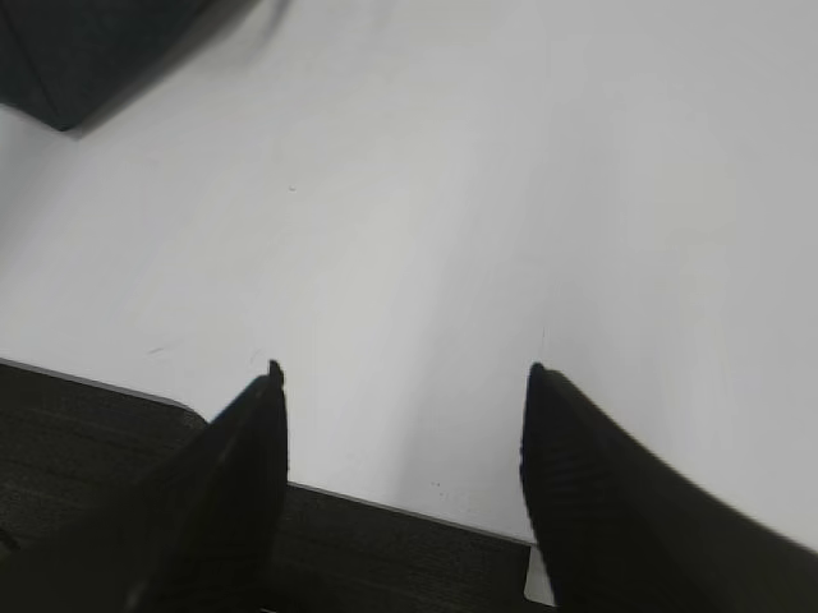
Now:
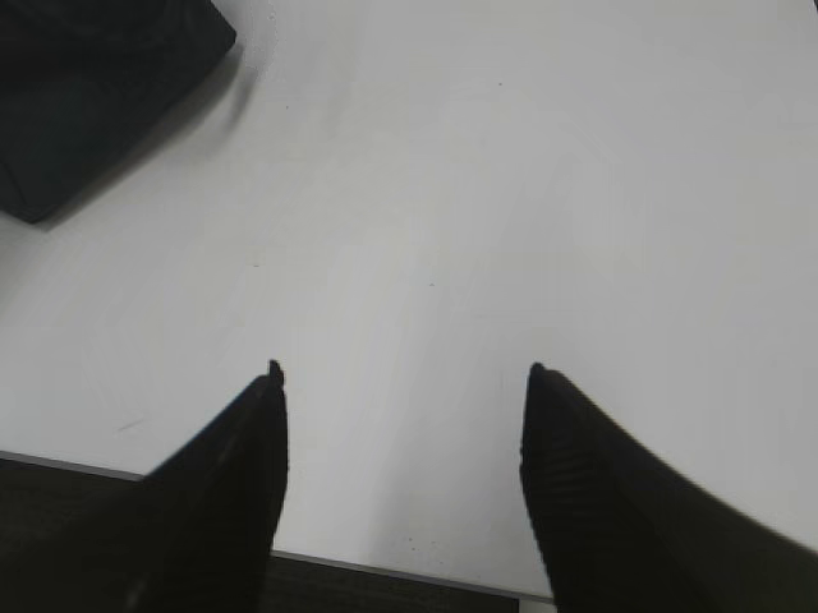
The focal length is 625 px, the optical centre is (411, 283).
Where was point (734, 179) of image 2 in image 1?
out of view
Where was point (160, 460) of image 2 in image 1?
[188, 385]
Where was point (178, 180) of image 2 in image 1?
[211, 90]
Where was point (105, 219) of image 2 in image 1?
[135, 129]
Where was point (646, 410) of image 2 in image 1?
[692, 370]
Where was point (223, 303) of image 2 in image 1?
[254, 227]
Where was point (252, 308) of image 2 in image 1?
[284, 235]
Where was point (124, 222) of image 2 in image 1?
[155, 134]
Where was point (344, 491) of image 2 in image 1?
[371, 430]
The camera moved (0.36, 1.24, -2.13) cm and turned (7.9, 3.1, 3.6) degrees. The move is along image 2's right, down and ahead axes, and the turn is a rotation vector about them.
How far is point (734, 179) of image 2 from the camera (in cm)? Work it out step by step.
Match in image 1: out of view, so can't triangulate
Depth by eye ~ 45.8 cm
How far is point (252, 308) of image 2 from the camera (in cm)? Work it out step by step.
Match in image 1: (284, 235)
Lens distortion: small
Without the rotation = (284, 235) rotated by (-7.9, -3.1, -3.6) degrees = (248, 330)
Disparity in y = 330 - 308 = 22 px
Pixels from centre = 330 - 283 = 47 px
Depth = (focal length * move down - pixels from centre * move ahead) / disparity = (625 * 1.24 - 47 * (-2.13)) / 22 = (775 - (-100.11)) / 22 = 875.11 / 22 = 39.8 cm
